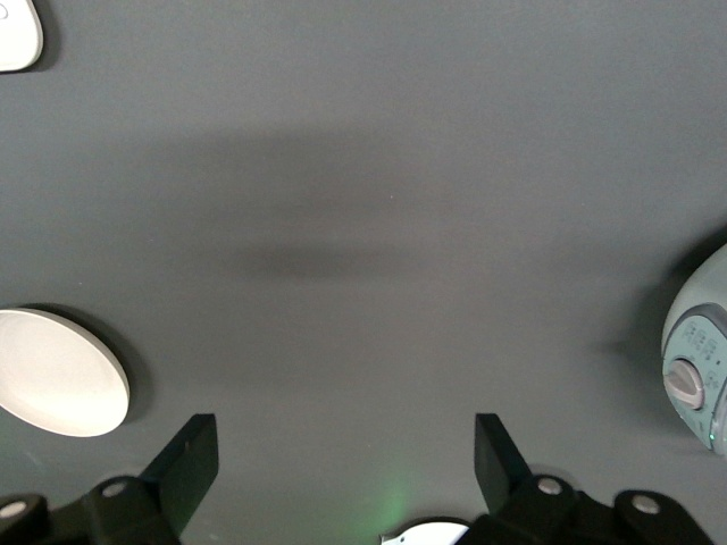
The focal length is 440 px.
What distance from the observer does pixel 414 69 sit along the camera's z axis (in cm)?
33.2

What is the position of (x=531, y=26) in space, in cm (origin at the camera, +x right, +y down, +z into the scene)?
(11.7, -17.6, 30.9)

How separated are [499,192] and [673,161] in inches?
5.30

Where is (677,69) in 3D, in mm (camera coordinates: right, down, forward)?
(224, -147, 313)

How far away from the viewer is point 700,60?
0.31m

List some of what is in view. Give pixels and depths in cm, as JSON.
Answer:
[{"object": "plate", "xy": [57, 369], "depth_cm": 54.0}]

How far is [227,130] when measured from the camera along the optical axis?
371mm

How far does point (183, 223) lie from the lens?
42.2 centimetres

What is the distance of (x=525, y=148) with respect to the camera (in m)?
0.35

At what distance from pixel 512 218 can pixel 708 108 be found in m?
0.16

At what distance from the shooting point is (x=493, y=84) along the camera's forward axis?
13.03 inches

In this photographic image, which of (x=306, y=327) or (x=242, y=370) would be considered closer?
(x=306, y=327)

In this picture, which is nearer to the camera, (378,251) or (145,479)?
(145,479)

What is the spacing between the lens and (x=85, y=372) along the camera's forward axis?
53.6cm

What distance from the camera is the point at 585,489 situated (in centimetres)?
55.7

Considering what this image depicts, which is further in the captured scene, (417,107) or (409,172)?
(409,172)

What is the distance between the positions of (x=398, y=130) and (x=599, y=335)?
0.932ft

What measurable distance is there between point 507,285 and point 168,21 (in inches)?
14.21
